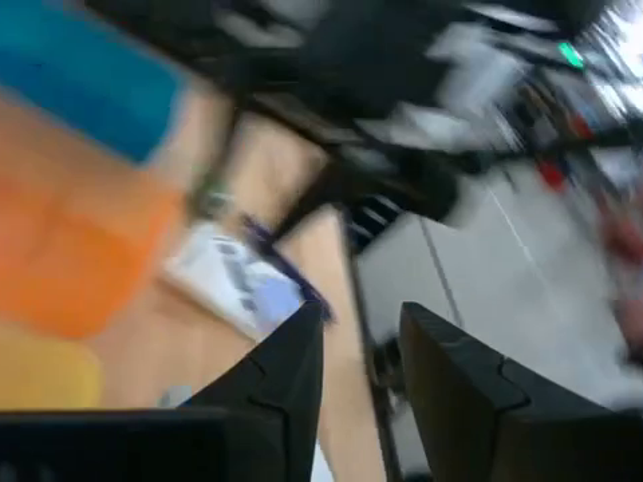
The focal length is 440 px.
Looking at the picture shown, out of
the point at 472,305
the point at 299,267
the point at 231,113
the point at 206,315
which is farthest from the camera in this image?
the point at 472,305

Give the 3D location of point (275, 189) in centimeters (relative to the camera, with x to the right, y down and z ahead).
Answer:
(-6.1, -6.8, 58.0)

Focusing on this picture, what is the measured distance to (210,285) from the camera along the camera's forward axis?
389mm

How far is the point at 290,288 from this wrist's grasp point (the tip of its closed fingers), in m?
0.344

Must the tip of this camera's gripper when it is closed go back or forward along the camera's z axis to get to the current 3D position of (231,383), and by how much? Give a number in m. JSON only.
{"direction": "back", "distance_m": 0.044}

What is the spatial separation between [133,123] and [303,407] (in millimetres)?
429

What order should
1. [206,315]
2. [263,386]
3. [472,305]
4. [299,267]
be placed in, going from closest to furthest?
1. [263,386]
2. [206,315]
3. [299,267]
4. [472,305]

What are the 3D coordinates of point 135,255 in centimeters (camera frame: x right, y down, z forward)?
(-16.1, 1.2, 37.7)

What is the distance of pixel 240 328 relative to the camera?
39.2 centimetres

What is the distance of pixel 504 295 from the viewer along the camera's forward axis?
3.057 metres

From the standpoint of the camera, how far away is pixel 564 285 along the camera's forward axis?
3.229m

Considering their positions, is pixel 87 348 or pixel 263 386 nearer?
pixel 263 386

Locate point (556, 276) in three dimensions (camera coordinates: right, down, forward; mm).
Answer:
(1778, 269, 3252)

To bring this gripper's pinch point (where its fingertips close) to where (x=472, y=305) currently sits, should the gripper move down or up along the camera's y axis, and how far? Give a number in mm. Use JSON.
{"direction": "down", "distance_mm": 404}

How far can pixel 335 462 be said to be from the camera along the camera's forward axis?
14.40 inches

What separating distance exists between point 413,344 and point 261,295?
33.6 cm

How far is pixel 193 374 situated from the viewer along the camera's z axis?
34.0cm

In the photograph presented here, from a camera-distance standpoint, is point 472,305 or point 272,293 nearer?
point 272,293

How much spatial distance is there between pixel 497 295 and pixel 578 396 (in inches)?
126.20

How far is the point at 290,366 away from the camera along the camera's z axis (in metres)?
0.071

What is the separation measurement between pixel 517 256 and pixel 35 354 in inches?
138.09

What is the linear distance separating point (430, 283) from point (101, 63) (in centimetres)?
252.2

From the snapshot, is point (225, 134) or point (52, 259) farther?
point (52, 259)

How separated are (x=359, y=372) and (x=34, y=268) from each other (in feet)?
1.022

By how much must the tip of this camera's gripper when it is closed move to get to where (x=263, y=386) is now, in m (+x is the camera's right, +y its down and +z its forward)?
(-0.019, 0.001, -0.045)

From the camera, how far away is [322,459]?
345 mm

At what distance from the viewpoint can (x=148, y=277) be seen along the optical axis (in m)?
0.370
